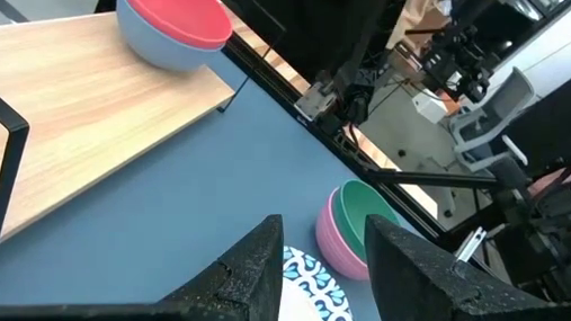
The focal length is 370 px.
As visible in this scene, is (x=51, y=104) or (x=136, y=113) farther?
(x=136, y=113)

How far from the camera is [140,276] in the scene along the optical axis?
1.222 ft

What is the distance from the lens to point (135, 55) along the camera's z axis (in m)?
0.518

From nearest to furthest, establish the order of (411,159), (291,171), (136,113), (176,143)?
(136,113)
(176,143)
(291,171)
(411,159)

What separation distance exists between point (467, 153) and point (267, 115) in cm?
296.5

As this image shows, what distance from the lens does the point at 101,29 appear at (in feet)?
1.663

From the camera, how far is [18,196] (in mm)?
306

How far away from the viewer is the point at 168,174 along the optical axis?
0.479 metres

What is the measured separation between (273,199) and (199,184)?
12.5 centimetres

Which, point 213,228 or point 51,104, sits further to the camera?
point 213,228

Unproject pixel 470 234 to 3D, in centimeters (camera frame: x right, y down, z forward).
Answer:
(39.3, 15.8, 76.2)

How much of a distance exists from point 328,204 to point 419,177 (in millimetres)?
324

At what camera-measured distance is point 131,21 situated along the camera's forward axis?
0.454 m

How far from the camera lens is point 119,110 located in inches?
17.16

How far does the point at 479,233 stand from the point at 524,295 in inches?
30.98

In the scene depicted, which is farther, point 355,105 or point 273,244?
point 355,105

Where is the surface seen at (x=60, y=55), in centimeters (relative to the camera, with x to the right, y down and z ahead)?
(-26.4, -12.3, 43.1)

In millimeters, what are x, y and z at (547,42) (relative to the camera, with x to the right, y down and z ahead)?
(3087, -1391, 4223)

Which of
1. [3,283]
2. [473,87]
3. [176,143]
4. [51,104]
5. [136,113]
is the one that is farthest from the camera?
[473,87]

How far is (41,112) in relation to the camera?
0.369 metres

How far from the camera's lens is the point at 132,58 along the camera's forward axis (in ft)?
1.670

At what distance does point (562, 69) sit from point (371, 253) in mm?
5302

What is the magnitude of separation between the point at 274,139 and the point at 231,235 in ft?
0.835
